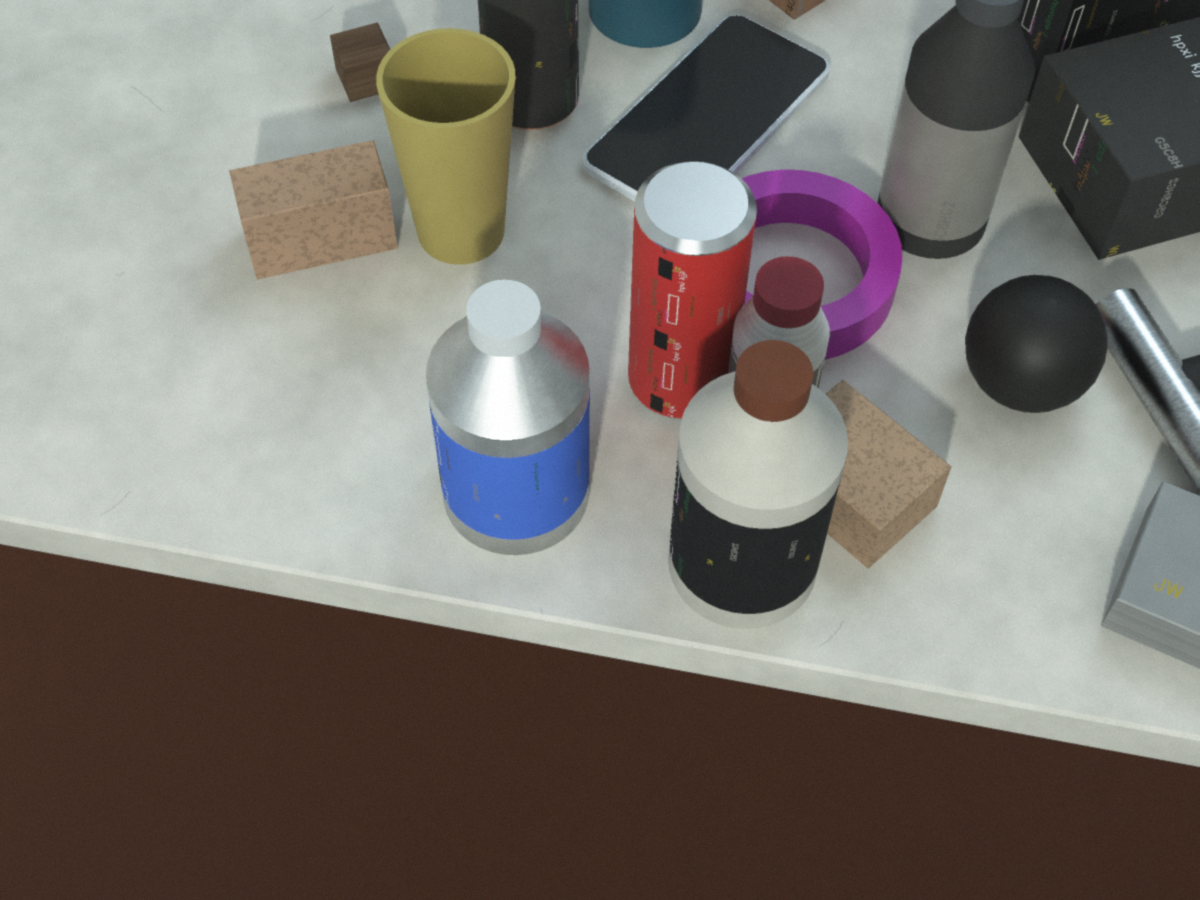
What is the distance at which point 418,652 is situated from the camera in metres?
1.740

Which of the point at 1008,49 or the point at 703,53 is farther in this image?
the point at 703,53

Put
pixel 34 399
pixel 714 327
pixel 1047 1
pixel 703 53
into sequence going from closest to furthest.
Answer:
pixel 714 327 < pixel 34 399 < pixel 1047 1 < pixel 703 53

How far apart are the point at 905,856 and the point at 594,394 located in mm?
975

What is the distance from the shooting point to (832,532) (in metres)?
0.758

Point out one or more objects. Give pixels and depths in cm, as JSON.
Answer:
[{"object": "phone", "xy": [710, 106], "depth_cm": 90.2}]

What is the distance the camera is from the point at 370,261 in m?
0.851

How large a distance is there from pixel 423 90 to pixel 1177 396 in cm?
39.7

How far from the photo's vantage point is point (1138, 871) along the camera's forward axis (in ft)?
5.302

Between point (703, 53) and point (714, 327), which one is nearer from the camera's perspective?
point (714, 327)

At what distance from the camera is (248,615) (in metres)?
1.763

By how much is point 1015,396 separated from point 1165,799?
3.414 ft

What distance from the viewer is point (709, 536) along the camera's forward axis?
68.0 cm

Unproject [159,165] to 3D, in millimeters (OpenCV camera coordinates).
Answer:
(-241, -156, 887)

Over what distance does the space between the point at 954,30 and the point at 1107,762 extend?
3.680 feet

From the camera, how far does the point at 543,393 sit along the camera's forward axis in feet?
2.202

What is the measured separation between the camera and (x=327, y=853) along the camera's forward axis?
162.0 centimetres

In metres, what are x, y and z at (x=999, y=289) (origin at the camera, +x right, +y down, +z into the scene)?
(0.191, -0.077, 0.775)
